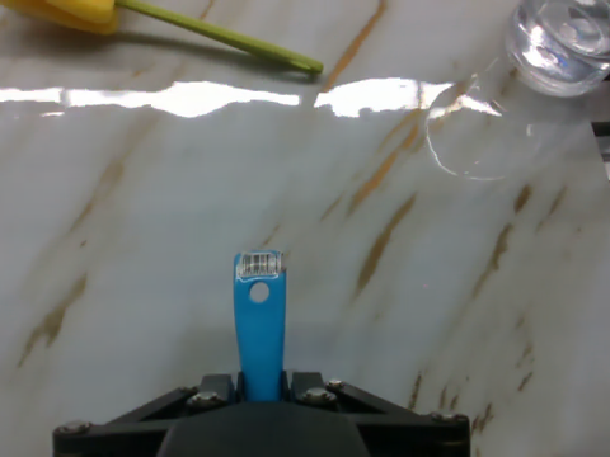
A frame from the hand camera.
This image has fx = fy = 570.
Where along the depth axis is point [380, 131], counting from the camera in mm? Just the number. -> 350
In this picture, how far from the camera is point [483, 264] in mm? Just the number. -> 333
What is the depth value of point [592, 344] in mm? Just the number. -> 327
